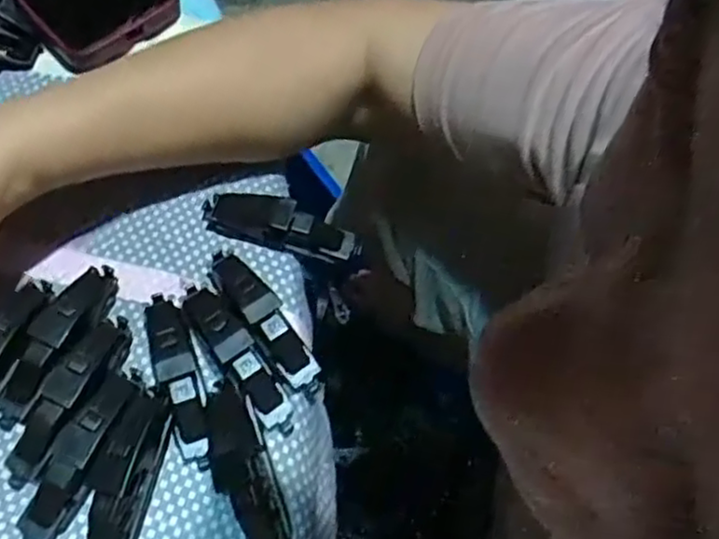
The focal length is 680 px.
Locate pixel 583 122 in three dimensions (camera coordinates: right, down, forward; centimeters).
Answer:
(9.1, -6.0, 27.9)

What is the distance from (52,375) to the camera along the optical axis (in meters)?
0.291

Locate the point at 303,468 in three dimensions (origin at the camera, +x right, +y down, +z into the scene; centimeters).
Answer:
(-2.5, 8.9, 30.9)

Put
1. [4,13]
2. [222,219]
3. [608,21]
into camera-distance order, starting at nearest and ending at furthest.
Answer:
[608,21] < [222,219] < [4,13]

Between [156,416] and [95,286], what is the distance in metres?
0.070

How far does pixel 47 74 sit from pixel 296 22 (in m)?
0.155

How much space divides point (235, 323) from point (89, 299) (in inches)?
2.91

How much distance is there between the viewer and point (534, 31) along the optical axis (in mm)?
296

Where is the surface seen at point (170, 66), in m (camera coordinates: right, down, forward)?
(-0.090, -0.097, 0.318)

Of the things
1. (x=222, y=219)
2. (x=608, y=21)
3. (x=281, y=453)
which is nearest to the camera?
(x=608, y=21)

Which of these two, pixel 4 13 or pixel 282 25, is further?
pixel 4 13

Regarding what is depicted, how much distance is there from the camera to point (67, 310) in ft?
1.012

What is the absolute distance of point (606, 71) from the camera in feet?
0.883

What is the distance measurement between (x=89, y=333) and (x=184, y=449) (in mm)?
69

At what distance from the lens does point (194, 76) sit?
323mm

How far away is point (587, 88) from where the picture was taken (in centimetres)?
27.4

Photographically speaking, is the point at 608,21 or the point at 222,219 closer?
the point at 608,21

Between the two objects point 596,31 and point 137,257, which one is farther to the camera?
point 137,257

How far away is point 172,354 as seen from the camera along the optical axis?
0.975 ft

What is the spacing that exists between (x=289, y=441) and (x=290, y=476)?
15 millimetres

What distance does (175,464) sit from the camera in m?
0.302

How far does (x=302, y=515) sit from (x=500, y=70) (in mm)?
214

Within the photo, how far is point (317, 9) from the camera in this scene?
34.2cm
